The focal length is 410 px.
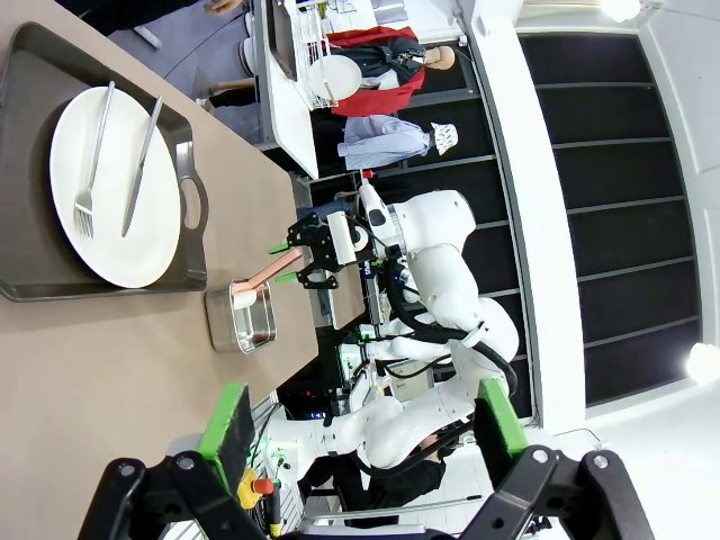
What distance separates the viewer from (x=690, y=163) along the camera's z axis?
12.838 feet

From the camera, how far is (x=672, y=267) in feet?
13.653

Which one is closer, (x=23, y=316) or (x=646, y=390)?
(x=23, y=316)

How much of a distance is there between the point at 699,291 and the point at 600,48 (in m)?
3.586

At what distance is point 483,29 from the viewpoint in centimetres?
453.0

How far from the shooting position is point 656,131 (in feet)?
13.925

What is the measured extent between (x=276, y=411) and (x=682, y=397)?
16.406ft

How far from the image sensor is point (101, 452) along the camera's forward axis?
0.345 meters

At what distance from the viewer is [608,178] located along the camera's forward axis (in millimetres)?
4347

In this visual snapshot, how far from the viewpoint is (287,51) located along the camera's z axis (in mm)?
1434

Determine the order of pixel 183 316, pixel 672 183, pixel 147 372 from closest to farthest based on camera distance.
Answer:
pixel 147 372, pixel 183 316, pixel 672 183

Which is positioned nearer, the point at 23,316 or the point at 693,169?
the point at 23,316

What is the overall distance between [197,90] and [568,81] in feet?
14.954

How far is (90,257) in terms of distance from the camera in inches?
14.54

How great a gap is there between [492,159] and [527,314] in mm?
1925

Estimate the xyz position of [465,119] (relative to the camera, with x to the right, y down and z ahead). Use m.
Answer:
(1.332, -1.962, 4.759)

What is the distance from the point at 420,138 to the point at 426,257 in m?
2.283

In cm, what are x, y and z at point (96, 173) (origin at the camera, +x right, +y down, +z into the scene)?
(-30.4, -11.9, 39.5)

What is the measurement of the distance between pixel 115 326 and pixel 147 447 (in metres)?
0.153

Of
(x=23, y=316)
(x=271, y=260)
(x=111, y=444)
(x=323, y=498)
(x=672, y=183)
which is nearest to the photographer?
(x=23, y=316)

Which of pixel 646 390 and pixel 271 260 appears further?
pixel 646 390

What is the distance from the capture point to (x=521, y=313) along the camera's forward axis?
460.9cm

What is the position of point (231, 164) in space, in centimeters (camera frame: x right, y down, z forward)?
(-27.5, -24.0, 83.1)
